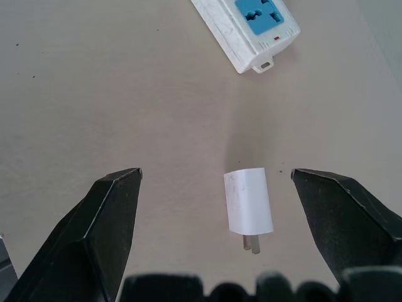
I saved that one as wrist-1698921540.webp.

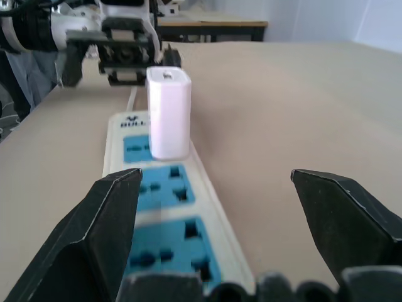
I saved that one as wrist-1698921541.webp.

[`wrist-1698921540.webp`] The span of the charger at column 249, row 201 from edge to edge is 3 cm.
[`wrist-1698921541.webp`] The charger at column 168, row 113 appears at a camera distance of 15 cm.
